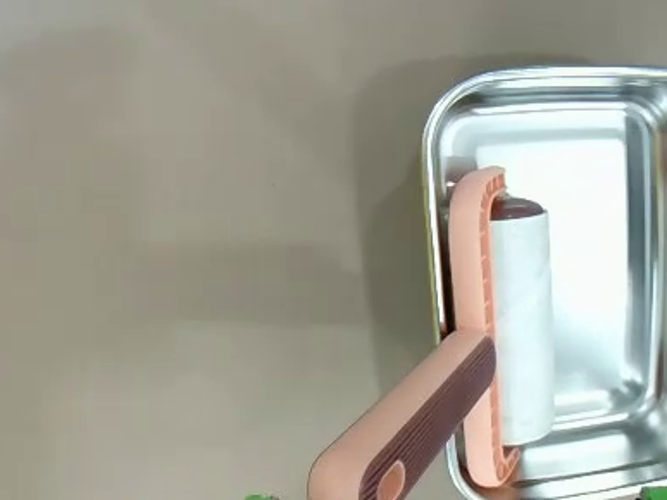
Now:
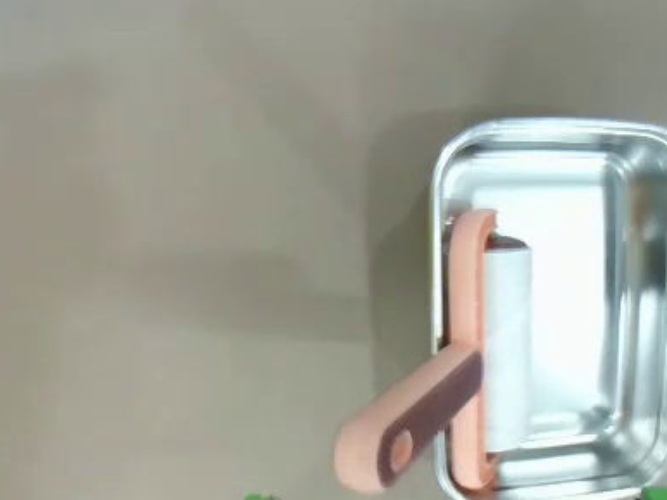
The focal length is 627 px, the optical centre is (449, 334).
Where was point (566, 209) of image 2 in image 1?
[584, 163]
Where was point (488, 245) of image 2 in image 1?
[495, 212]
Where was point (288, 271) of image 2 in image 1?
[272, 251]
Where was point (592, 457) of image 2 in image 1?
[624, 440]
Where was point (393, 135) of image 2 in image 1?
[381, 89]
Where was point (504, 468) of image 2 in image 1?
[525, 457]
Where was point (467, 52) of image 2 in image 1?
out of view
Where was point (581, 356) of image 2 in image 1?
[608, 328]
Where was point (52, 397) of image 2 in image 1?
[35, 402]
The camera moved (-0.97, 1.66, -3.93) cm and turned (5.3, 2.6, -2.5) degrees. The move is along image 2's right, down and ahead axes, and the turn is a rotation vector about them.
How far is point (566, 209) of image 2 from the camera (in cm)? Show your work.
Same point in image 1: (584, 163)
Lens distortion: too large to triangulate
Estimated depth ≈ 33.1 cm
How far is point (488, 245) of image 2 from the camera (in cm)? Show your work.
Same point in image 1: (495, 212)
Lens distortion: small
Corrected for the turn = (495, 212) rotated by (-5.3, -2.6, 2.5) degrees = (470, 273)
Disparity in y = 273 - 245 = 28 px
Pixels from centre = 273 - 334 = -61 px
Depth = (focal length · move down - pixels from centre · move ahead) / disparity = (627 · 1.66 - (-61) · (-3.93)) / 28 = (1040.82 - 239.73) / 28 = 801.09 / 28 = 28.6 cm
